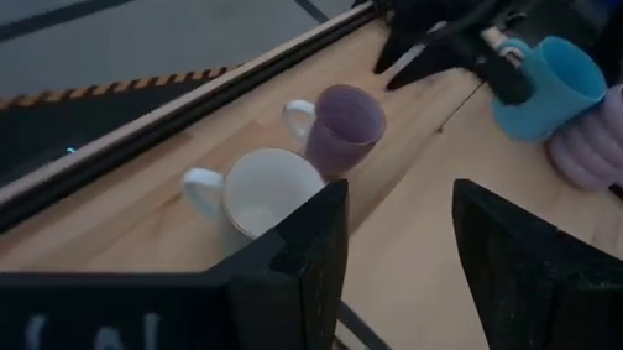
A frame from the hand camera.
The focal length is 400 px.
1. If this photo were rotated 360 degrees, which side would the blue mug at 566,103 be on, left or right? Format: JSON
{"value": "right"}
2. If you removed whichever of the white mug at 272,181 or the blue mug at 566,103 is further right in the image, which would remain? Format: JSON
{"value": "the white mug"}
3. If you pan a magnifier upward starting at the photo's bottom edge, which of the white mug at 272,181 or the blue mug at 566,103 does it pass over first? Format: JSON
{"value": "the white mug"}
